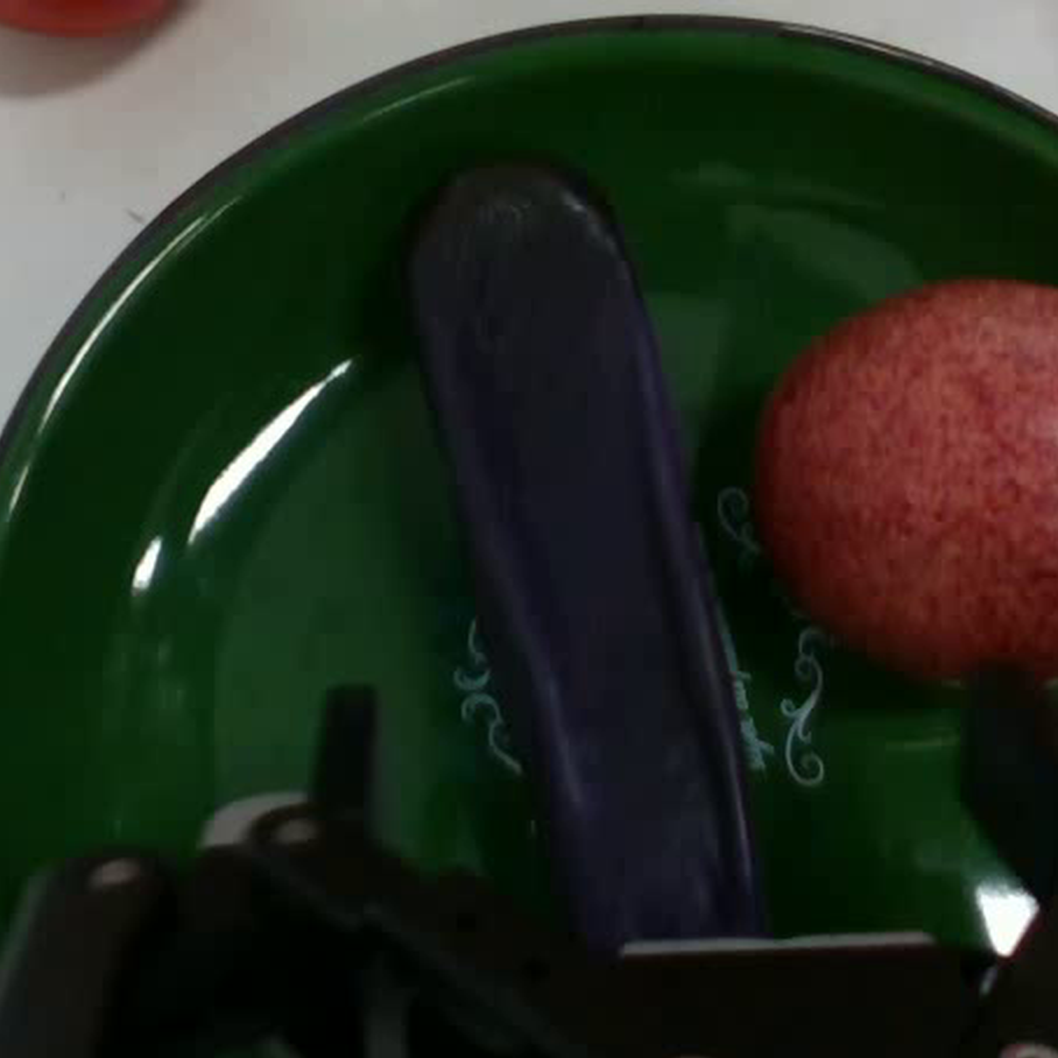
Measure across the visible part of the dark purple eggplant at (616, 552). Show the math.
Actual size ≈ 3.4 cm
Opposite edges: (477, 584), (700, 534)
Size in the image = √((700 - 477)² + (584 - 534)²) = 229 px
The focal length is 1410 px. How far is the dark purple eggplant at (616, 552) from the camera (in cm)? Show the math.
Depth = focal length × actual size / size in the image = 1410 × 3.4 / 229 = 20.9 cm
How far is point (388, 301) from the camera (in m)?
0.24
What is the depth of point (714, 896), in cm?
19.4
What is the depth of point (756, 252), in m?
0.24
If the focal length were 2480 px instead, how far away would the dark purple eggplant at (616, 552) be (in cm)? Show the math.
Depth = focal length × actual size / size in the image = 2480 × 3.4 / 229 = 36.8 cm
